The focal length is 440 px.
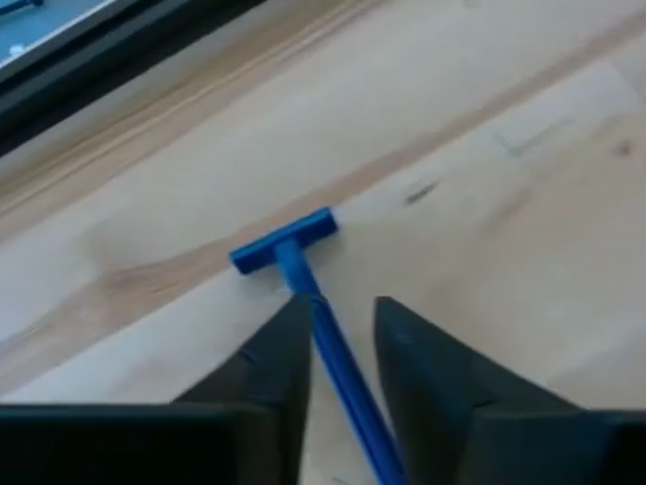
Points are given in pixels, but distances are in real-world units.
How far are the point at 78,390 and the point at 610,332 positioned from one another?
0.606ft

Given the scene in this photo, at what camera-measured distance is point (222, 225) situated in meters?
0.163

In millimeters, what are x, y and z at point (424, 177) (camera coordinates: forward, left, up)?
(161, -37, 24)

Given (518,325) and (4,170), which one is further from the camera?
(4,170)

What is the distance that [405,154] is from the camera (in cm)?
16.3

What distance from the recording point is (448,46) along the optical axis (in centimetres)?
17.1

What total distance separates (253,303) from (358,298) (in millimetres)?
37

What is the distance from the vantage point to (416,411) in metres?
0.074

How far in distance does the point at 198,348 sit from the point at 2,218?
0.101 meters

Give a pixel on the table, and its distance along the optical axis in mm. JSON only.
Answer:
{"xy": [541, 202], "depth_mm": 156}

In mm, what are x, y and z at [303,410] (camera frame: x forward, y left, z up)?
(81, 4, -31)

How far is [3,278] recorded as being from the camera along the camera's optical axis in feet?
0.543

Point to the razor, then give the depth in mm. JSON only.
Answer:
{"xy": [288, 248], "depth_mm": 152}

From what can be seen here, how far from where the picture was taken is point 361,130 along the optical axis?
0.547 feet

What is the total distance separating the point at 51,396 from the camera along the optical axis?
0.154m

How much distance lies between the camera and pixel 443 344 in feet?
0.259

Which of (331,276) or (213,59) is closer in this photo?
(331,276)

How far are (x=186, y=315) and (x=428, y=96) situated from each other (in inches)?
4.81

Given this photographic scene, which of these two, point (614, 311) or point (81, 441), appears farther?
point (614, 311)
